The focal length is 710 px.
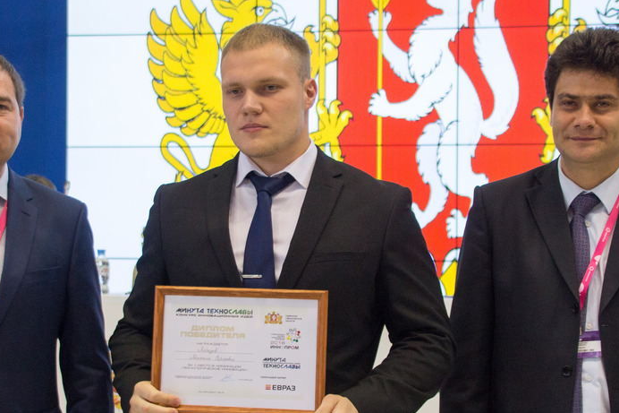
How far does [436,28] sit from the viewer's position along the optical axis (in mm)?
6059

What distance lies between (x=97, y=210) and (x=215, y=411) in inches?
203

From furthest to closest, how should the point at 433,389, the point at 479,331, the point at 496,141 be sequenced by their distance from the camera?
the point at 496,141
the point at 479,331
the point at 433,389

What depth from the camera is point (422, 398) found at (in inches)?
60.9

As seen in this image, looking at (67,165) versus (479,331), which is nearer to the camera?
(479,331)

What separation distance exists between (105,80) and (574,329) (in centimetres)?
533

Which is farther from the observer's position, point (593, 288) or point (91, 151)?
point (91, 151)

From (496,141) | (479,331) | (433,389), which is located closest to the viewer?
(433,389)

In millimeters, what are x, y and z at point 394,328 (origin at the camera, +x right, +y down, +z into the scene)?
(194, 277, 1619)

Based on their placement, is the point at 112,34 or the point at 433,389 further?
the point at 112,34

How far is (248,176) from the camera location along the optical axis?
167cm

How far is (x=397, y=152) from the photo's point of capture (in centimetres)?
608

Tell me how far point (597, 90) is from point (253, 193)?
0.92 metres

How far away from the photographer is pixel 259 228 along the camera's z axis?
157 centimetres

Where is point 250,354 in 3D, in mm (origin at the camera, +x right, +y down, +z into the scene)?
(-118, 296, 1414)

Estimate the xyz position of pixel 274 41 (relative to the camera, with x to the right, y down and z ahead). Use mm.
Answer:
(-81, -374, 1612)

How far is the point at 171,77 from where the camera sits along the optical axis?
248 inches

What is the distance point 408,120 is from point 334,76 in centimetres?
74

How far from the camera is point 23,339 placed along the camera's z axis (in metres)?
1.75

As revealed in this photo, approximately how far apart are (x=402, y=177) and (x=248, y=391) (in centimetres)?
479

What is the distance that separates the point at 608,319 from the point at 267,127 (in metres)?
0.95

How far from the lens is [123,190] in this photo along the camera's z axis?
6.26m

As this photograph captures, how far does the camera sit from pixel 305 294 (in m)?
1.39
